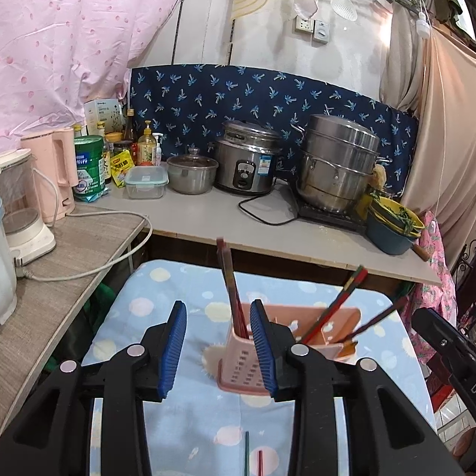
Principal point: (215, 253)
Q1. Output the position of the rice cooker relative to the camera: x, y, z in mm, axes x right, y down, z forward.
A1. (112, -297, 779)

